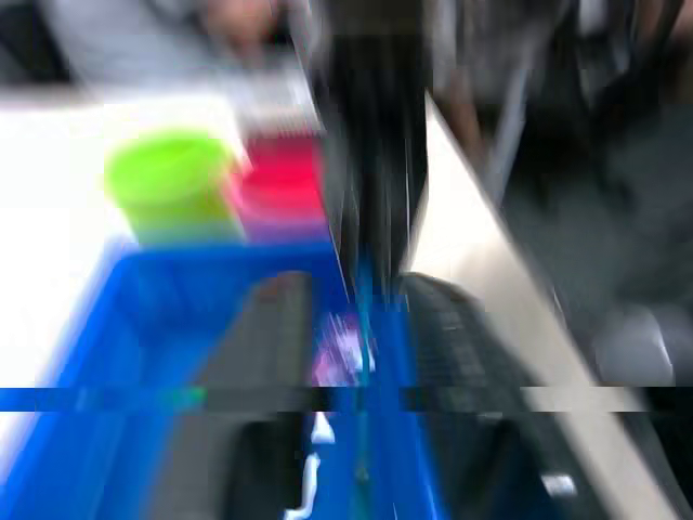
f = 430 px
From where the picture was taken, the spot at (350, 131) is about 14.1 cm away.
The depth of the spot at (391, 152) is 14.0 cm.
The camera's distance to the spot at (105, 36) comes out to 85.7 cm.
